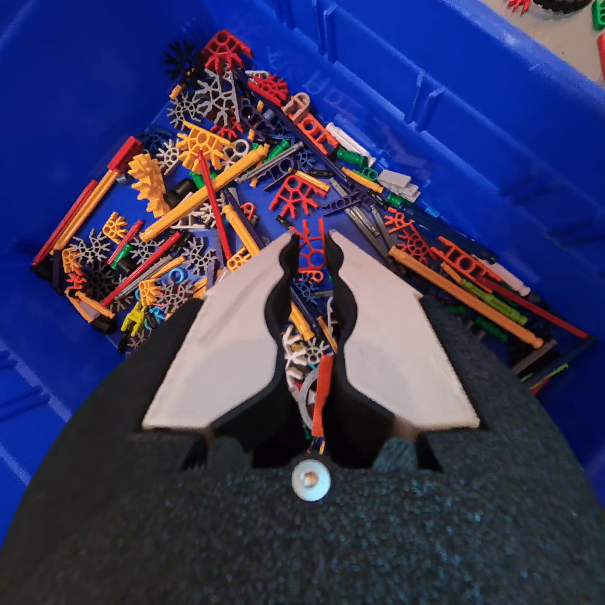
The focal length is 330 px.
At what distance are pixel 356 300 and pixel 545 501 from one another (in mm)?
56

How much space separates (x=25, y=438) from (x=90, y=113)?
152 millimetres

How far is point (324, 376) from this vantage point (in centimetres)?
17.0

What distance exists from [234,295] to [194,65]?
6.27 inches

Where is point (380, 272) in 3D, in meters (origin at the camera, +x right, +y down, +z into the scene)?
(0.026, -0.010, 0.104)

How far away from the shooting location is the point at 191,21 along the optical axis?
163mm

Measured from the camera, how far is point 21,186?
170mm

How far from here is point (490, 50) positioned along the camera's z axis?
76 millimetres

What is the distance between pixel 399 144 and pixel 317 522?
0.471 ft

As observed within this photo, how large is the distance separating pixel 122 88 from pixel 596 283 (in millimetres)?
237

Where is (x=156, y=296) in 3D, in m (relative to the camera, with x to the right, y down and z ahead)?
(-0.083, -0.005, 0.194)

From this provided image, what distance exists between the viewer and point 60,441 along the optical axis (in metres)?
0.07

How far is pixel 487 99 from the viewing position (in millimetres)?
89

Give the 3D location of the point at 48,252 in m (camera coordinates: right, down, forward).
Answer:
(-0.152, -0.032, 0.205)

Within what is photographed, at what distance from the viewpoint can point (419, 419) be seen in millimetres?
66

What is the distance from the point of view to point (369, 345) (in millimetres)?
80

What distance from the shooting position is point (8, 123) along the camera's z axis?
0.14 metres

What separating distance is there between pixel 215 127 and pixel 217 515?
0.19 meters
